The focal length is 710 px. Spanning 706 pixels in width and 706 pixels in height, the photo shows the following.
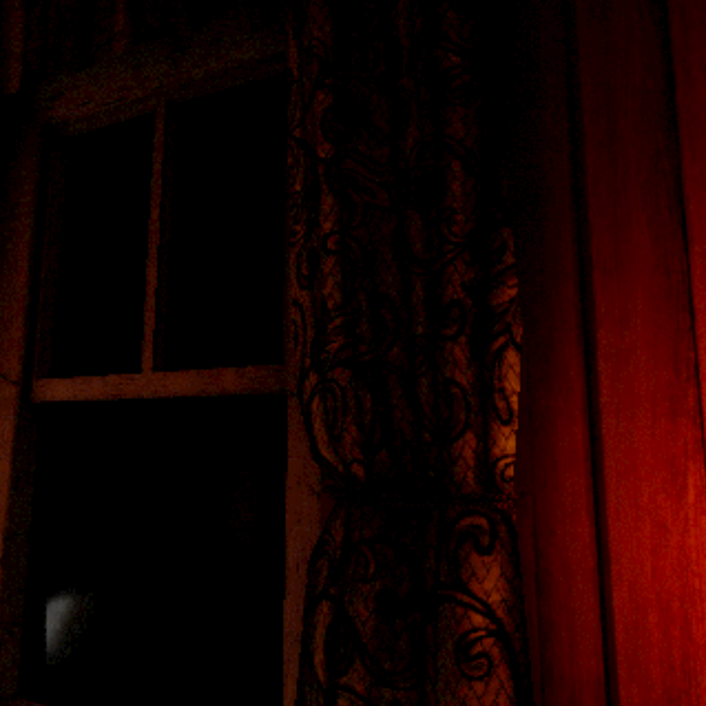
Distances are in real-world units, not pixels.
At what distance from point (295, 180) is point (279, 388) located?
42 cm

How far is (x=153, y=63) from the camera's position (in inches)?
67.1

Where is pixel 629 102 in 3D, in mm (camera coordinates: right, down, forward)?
(459, -416, 1111)

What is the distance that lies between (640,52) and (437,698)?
105 cm

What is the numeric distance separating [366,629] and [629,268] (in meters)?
0.69

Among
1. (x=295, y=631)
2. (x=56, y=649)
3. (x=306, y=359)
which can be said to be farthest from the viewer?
(x=56, y=649)

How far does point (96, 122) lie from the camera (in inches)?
73.7

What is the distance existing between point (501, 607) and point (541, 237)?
59 centimetres

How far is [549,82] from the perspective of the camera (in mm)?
1187

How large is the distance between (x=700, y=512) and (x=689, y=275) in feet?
1.15

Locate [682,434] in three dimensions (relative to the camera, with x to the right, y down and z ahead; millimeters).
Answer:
(494, 118, 1037)

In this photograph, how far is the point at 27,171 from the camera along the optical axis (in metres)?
1.94

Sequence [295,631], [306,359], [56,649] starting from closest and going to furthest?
[306,359], [295,631], [56,649]

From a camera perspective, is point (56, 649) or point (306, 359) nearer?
point (306, 359)

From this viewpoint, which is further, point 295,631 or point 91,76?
point 91,76

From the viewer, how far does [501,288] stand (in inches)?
41.6

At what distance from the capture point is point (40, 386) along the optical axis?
1872 mm

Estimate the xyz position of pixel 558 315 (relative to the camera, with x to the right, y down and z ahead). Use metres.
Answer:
(0.34, -0.07, 1.15)

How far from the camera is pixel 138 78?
1.74 metres

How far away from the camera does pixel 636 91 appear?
1.11m

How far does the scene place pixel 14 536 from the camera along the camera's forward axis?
73.1 inches

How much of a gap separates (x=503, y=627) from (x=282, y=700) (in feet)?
1.95
